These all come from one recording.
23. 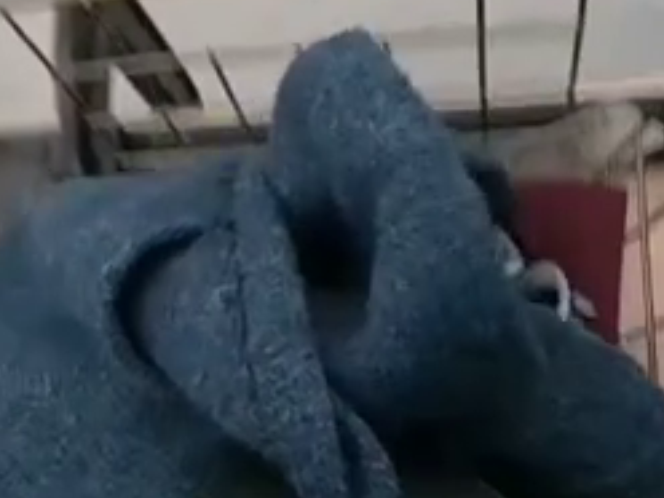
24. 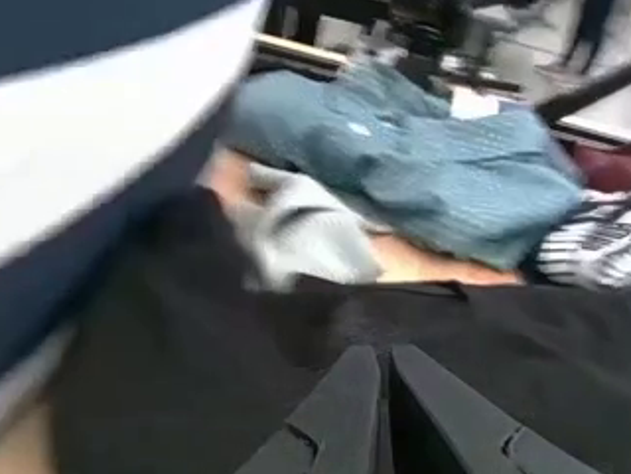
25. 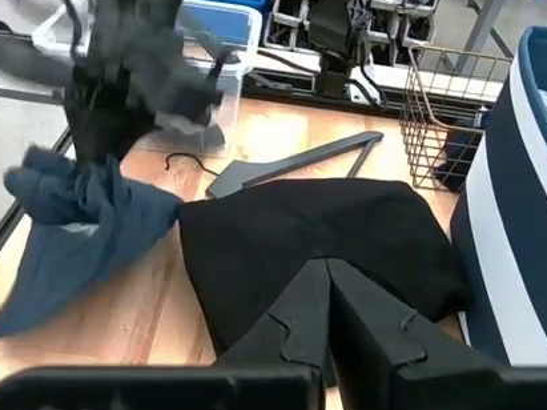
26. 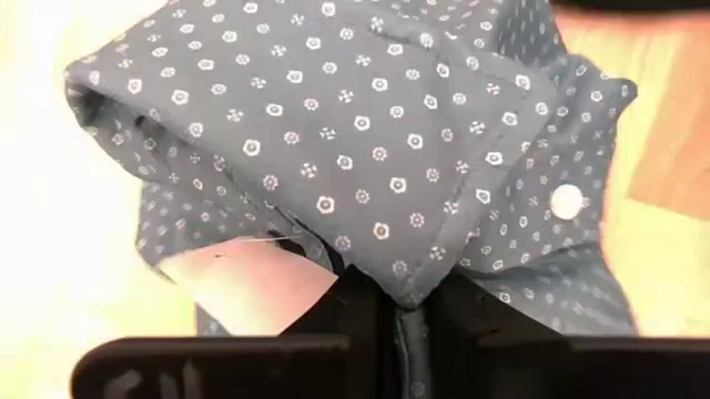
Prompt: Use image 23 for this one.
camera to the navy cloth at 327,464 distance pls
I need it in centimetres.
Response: Somewhere near 7.8 centimetres.

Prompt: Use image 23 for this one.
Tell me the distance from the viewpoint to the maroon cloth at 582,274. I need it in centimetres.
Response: Roughly 26.6 centimetres from the viewpoint.

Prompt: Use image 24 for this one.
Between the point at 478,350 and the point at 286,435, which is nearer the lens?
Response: The point at 286,435, it seems.

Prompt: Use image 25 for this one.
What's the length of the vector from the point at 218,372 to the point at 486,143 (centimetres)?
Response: Straight line: 43.5 centimetres.

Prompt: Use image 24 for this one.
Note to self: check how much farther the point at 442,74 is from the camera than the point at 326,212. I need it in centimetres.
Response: The point at 442,74 is farther by 32.9 centimetres.

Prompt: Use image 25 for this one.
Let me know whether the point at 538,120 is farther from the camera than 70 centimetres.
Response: no

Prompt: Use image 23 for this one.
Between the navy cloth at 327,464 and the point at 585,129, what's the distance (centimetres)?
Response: Roughly 25.0 centimetres.

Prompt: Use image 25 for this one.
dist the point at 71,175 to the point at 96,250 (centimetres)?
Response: I'd say 7.4 centimetres.

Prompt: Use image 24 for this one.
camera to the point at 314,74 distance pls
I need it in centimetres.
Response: Estimated at 75.6 centimetres.

